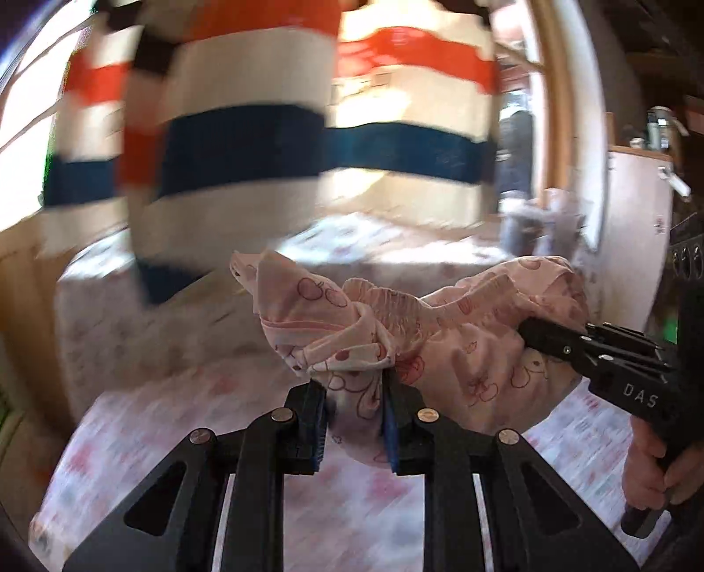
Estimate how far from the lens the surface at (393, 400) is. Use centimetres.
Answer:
roughly 8.5 cm
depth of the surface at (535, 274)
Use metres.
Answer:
roughly 0.149 m
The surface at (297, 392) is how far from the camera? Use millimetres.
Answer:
roughly 91 mm
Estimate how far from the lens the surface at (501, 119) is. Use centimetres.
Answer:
roughly 25.7 cm
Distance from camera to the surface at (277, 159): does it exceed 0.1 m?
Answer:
yes
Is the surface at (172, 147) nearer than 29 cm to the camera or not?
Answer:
yes
